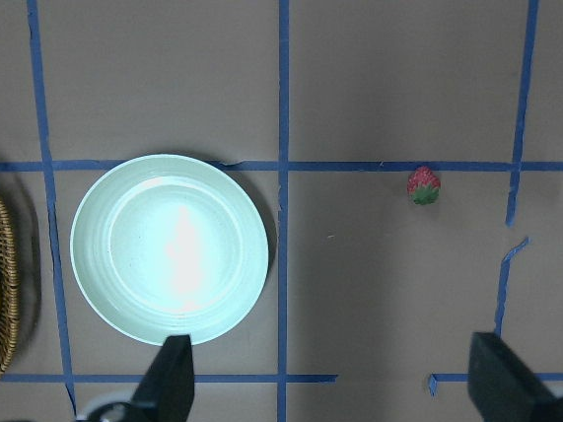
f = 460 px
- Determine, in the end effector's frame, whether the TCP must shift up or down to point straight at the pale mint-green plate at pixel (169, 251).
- down
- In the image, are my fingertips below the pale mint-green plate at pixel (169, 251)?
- yes
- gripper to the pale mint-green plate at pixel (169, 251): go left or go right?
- left
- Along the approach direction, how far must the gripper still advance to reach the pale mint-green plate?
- 30.8 cm
